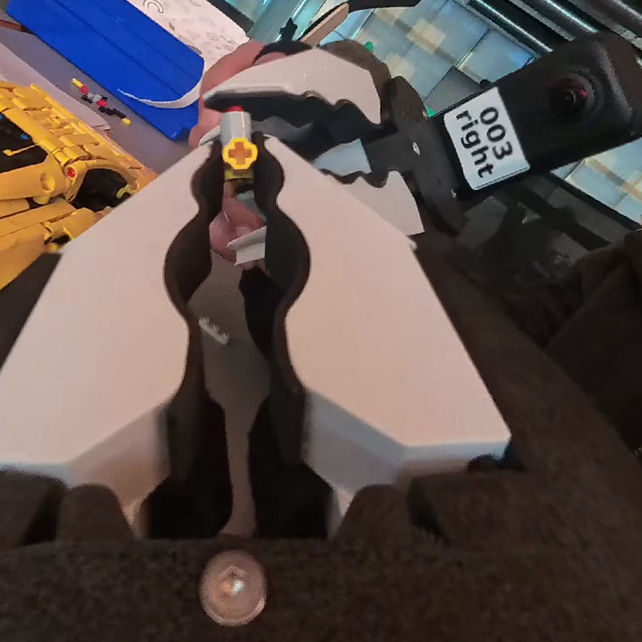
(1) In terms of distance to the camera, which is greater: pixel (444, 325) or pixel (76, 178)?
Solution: Pixel (76, 178).
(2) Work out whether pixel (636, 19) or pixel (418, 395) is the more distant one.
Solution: Pixel (636, 19).
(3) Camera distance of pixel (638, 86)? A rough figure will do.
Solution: Roughly 21 centimeters.
